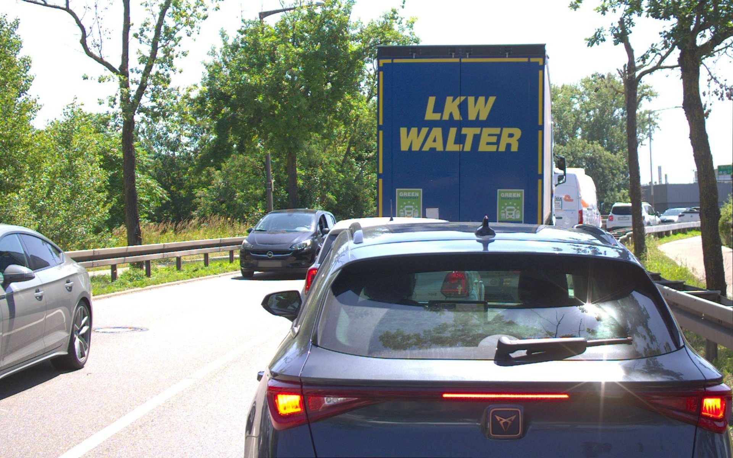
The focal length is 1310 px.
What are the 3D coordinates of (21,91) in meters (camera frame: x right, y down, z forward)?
(-8.35, -3.23, 31.85)

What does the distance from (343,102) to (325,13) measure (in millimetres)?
3915

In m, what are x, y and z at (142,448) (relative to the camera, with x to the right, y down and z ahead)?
(-1.43, 1.43, 8.41)

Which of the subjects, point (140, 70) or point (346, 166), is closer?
point (140, 70)

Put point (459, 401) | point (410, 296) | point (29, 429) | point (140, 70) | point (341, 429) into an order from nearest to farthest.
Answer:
point (459, 401)
point (341, 429)
point (410, 296)
point (29, 429)
point (140, 70)

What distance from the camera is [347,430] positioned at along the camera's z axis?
397 cm

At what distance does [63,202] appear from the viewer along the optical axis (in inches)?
1412

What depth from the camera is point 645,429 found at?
3.93 meters

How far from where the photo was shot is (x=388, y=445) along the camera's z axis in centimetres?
393

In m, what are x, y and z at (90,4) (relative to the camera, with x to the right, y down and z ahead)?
(-5.64, -4.50, 26.97)

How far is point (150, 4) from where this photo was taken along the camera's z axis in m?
27.8

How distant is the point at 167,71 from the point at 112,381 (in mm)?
17520

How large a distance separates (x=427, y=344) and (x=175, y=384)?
764 centimetres

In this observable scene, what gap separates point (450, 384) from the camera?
3.91m

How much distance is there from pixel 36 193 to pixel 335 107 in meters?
10.4

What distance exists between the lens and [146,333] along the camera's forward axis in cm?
1568

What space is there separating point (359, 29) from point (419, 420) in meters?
36.0

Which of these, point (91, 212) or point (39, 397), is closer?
point (39, 397)

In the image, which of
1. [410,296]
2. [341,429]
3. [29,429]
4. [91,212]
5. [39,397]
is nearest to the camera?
[341,429]

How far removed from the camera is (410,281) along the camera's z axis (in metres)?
4.42

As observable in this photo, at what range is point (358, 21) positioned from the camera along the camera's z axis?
1538 inches

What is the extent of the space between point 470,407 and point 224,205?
5162 centimetres

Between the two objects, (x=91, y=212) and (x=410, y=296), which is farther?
(x=91, y=212)
